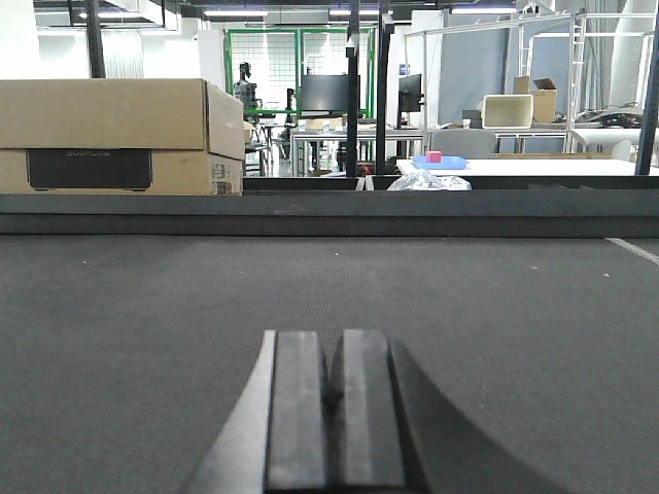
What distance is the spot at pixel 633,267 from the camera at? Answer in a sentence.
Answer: I'd estimate 74.6 centimeters.
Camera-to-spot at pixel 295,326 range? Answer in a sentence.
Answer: I'd say 56.4 centimeters.
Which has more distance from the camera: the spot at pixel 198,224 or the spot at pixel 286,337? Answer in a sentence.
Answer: The spot at pixel 198,224, it's more distant.
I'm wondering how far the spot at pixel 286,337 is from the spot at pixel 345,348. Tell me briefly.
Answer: Approximately 1.3 centimeters.
